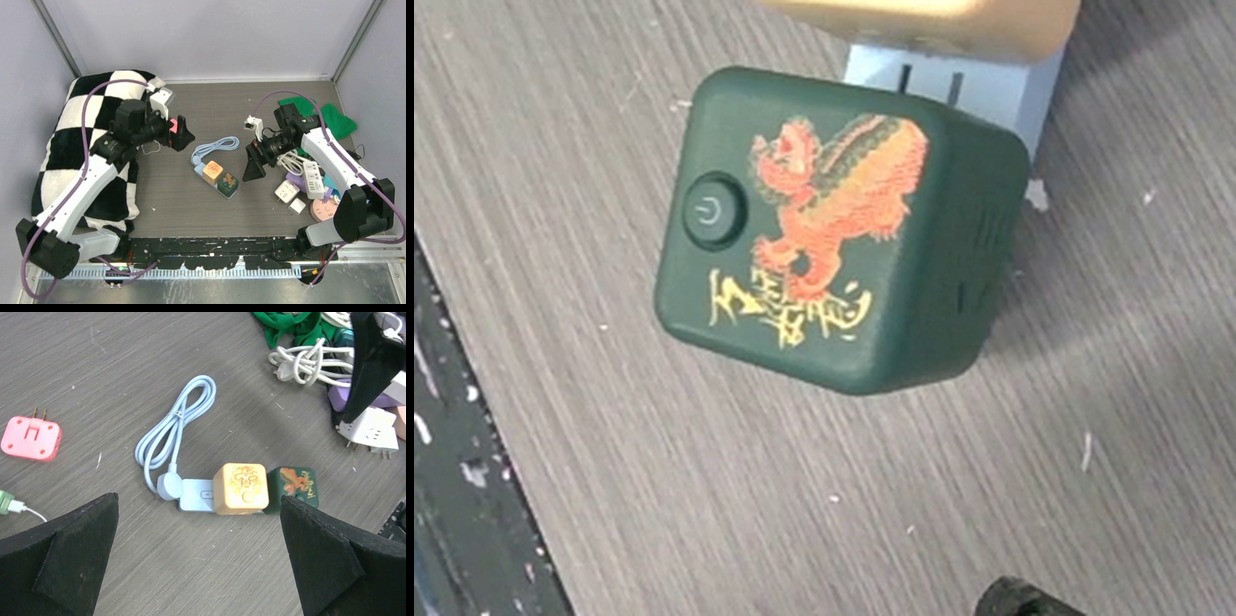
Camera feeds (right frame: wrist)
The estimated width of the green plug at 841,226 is 72 mm.
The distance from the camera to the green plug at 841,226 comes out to 203 mm.
